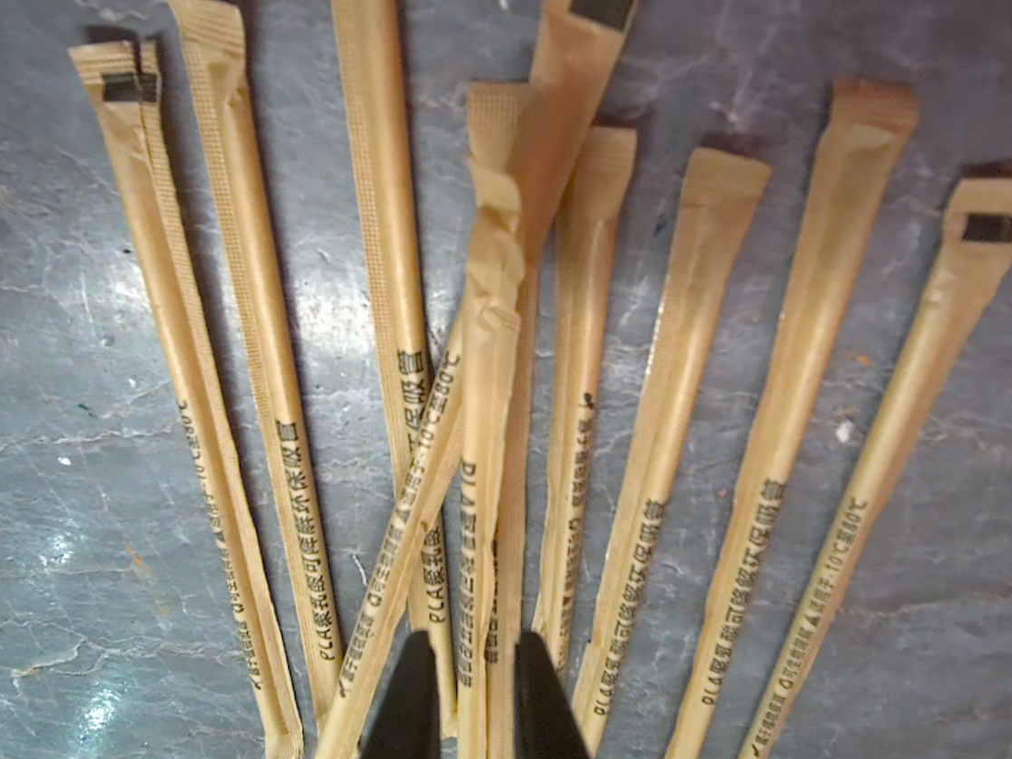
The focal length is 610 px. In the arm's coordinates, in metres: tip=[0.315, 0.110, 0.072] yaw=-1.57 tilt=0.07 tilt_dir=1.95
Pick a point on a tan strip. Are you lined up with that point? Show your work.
Tan strip: at (116, 70)
Where the gripper would land: (500, 451)
Offset right in the picture ≈ -0.074 m
Offset up in the picture ≈ 0.075 m
Picture right, in the arm's axes = (cos(yaw), sin(yaw)) = (cos(-1.57), sin(-1.57)) = (0.001, -1.000)
Picture up, in the arm's axes = (-sin(yaw), cos(yaw)) = (1.000, 0.001)
Move = offset right × picture right + offset up × picture up = -0.074 × (0.001, -1.000) + 0.075 × (1.000, 0.001) = (0.075, 0.074) m
Target = tip + move = (0.315, 0.110) + (0.075, 0.074) = (0.390, 0.184) m
Distance to move = √(0.075² + 0.074²) = 0.105 m
Lined up (within 0.02 m)? 0.105 ≥ 0.02, so no
